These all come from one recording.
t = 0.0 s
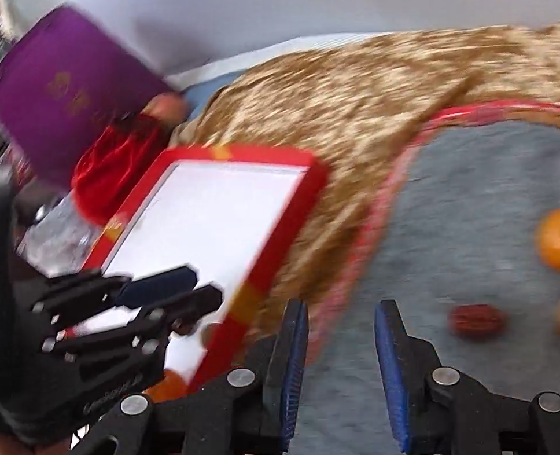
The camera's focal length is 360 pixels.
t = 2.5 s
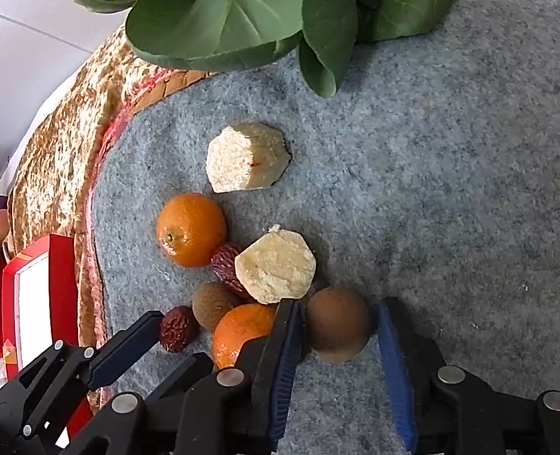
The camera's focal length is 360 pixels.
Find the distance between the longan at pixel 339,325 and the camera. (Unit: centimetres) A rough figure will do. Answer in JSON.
{"estimate_cm": 11}
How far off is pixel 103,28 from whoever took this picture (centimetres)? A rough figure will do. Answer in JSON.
{"estimate_cm": 30}
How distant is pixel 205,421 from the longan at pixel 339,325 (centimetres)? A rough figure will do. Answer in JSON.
{"estimate_cm": 6}
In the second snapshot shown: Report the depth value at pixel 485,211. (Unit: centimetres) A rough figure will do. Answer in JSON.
{"estimate_cm": 9}
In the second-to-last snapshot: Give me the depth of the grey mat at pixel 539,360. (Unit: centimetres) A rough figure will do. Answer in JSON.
{"estimate_cm": 14}
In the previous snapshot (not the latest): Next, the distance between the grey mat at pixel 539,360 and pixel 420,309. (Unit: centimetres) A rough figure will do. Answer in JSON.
{"estimate_cm": 8}
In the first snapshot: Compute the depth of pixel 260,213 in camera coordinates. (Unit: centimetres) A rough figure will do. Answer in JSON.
{"estimate_cm": 32}
